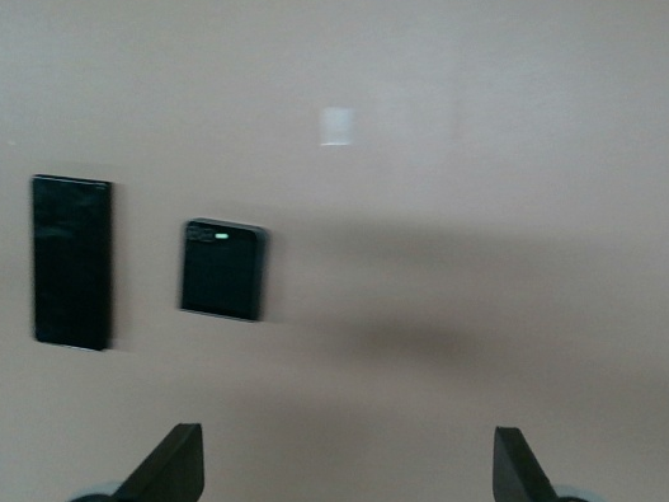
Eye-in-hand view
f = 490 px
Q1. How far away does the black phone at (70,206) sit from the point where this was shot?
Options: 43.3 centimeters | 71.7 centimeters
A1. 43.3 centimeters

Q2. How long is the black phone at (70,206) physically?
Options: 3.8 centimeters | 15.6 centimeters | 6.1 centimeters | 9.8 centimeters
A2. 15.6 centimeters

